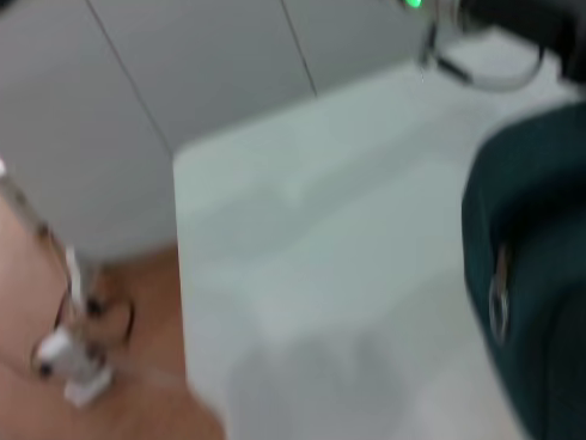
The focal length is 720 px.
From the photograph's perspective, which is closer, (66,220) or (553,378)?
(553,378)

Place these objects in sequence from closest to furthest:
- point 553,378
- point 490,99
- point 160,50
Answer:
point 553,378, point 490,99, point 160,50

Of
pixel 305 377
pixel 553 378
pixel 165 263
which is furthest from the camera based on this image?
pixel 165 263

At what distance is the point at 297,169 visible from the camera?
2.294ft

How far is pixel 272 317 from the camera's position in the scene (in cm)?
56.3

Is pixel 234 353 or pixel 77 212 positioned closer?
pixel 234 353

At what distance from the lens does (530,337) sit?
0.350 metres

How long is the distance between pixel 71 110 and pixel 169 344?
57.1 cm

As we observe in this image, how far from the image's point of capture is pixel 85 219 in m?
1.751

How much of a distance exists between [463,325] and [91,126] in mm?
1260

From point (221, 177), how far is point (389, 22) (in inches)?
37.39

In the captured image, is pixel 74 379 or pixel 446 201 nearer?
pixel 446 201

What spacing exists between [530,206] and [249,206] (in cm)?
36.5

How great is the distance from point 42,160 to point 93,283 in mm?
379

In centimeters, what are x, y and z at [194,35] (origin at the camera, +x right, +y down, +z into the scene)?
(-20.4, -38.3, 151.2)

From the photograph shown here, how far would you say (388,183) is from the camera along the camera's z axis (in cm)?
63.9

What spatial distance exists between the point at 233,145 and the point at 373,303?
0.293 m

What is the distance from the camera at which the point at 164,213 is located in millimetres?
1784

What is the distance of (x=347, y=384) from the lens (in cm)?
49.9

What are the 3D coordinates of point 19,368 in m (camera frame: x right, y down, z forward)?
(-0.668, 0.365, 1.814)

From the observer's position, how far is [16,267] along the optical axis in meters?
2.148

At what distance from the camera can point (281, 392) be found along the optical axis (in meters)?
0.510

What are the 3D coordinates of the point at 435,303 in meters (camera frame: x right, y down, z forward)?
(0.105, 0.061, 0.527)
